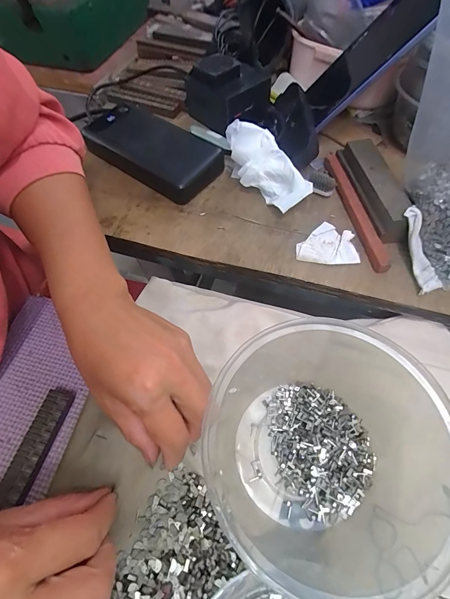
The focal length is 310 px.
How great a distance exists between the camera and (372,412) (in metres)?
0.25

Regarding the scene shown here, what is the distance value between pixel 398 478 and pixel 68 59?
2.296 feet

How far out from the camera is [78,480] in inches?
8.81

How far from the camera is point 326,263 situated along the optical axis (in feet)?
0.92

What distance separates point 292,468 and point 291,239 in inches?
7.61

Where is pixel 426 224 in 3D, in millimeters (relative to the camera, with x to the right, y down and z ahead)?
(167, -62, 261)

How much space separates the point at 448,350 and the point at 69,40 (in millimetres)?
666

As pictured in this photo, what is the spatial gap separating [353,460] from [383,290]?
0.14 metres

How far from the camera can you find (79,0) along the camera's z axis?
1.582ft

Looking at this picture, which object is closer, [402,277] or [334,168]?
[402,277]

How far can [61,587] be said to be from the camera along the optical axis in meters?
0.15

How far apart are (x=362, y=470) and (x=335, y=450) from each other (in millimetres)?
21

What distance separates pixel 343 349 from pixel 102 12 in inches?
24.72

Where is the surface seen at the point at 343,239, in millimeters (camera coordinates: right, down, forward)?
(107, -54, 284)

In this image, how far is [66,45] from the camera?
0.50m

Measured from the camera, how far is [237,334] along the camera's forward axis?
26.9cm

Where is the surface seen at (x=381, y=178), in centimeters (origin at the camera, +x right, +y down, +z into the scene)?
(14.2, -11.0, 28.6)

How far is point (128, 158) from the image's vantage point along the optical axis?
0.33 metres

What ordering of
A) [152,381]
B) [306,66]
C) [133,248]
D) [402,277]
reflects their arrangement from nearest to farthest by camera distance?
[152,381]
[402,277]
[133,248]
[306,66]

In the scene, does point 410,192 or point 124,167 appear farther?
point 124,167

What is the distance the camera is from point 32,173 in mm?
249

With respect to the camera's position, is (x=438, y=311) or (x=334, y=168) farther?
(x=334, y=168)

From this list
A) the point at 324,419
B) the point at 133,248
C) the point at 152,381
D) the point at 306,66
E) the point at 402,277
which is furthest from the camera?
the point at 306,66
